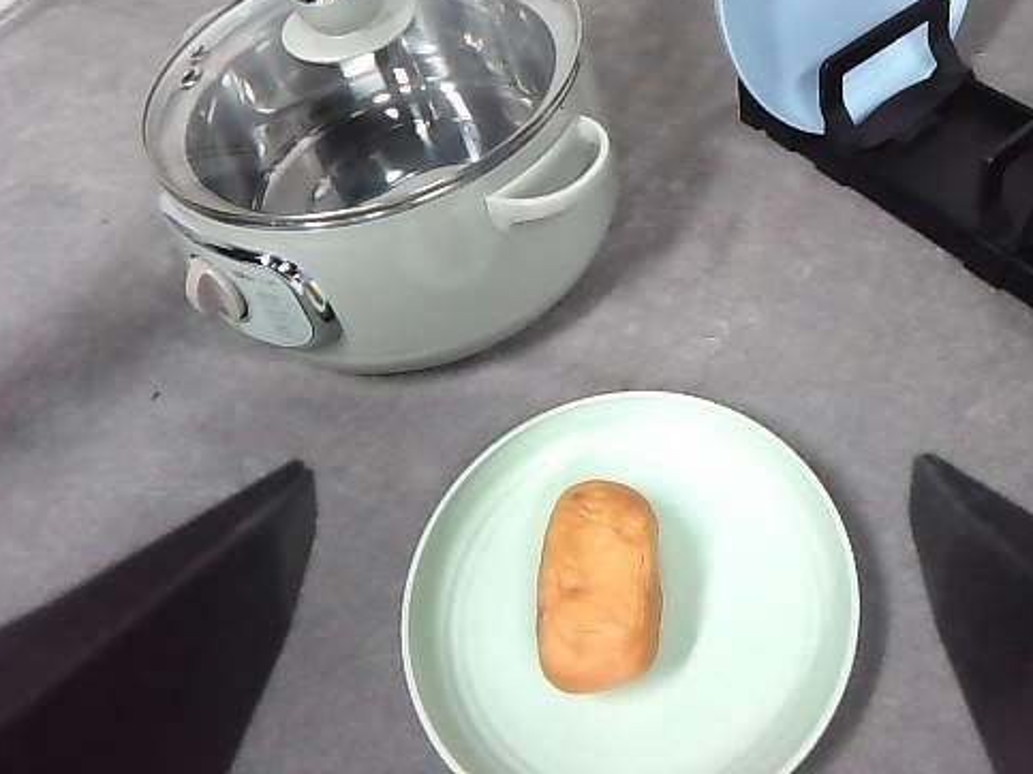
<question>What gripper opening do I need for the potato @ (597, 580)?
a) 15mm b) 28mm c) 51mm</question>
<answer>c</answer>
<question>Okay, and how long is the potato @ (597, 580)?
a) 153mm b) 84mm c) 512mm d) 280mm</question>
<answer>b</answer>
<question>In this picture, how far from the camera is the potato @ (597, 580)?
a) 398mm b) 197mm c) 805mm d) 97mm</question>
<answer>a</answer>
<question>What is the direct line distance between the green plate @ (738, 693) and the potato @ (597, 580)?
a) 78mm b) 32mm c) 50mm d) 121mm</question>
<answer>a</answer>
